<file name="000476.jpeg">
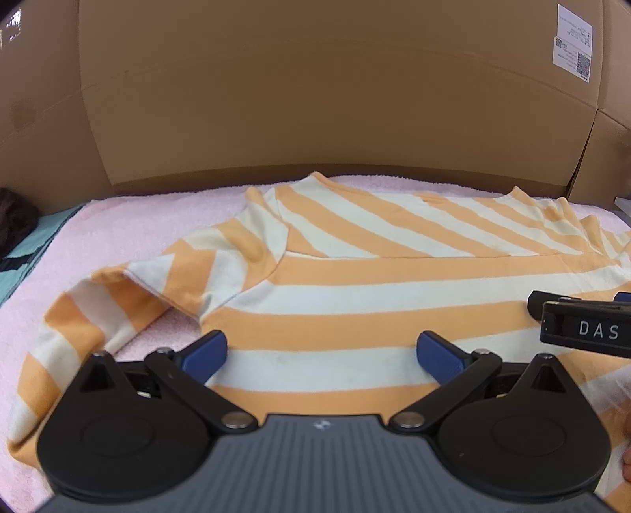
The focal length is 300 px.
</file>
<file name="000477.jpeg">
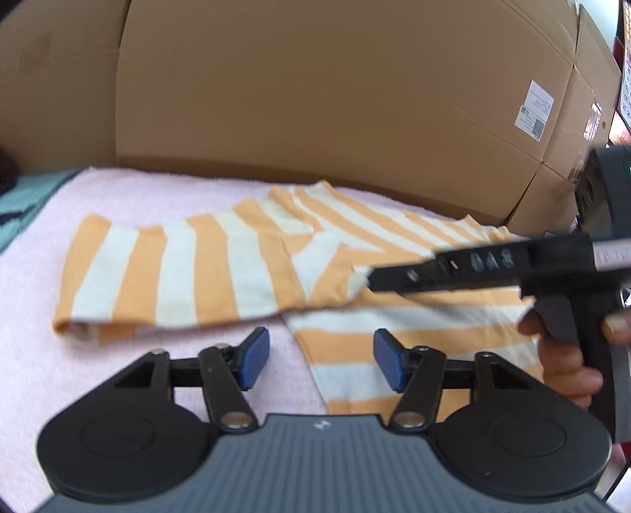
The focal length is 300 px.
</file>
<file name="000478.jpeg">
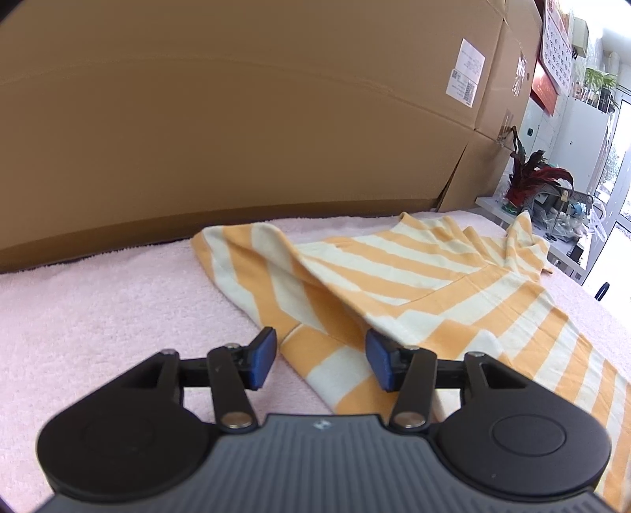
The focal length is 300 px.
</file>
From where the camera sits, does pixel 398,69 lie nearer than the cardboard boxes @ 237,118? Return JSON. {"value": false}
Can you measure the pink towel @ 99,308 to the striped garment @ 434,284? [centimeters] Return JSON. {"value_cm": 27.8}
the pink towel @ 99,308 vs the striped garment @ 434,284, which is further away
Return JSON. {"value": "striped garment"}
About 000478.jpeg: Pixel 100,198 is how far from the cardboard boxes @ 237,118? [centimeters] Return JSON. {"value_cm": 13.3}
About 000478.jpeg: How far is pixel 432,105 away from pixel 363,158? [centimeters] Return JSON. {"value_cm": 12.0}
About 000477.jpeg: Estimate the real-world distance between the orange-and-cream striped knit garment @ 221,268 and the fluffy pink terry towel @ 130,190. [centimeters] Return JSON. {"value_cm": 19.9}
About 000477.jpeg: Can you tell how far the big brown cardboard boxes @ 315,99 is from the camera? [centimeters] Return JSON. {"value_cm": 31.1}
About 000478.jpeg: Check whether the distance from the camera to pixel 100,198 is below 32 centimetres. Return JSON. {"value": true}
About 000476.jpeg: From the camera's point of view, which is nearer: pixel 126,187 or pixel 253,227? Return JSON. {"value": "pixel 253,227"}
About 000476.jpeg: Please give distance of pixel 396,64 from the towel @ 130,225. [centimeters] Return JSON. {"value_cm": 30.9}
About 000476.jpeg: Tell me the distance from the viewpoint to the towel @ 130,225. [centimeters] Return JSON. {"value_cm": 26.0}
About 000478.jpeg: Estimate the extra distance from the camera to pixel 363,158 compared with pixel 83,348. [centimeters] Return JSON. {"value_cm": 18.9}
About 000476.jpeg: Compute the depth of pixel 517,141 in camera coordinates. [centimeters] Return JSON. {"value_cm": 27.0}
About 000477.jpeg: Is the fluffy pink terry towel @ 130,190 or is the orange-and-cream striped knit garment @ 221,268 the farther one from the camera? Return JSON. {"value": "fluffy pink terry towel"}
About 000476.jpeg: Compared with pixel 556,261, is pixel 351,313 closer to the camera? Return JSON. {"value": true}
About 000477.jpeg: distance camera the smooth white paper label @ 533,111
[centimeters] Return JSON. {"value_cm": 33.9}
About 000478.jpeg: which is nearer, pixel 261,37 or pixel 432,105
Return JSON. {"value": "pixel 261,37"}
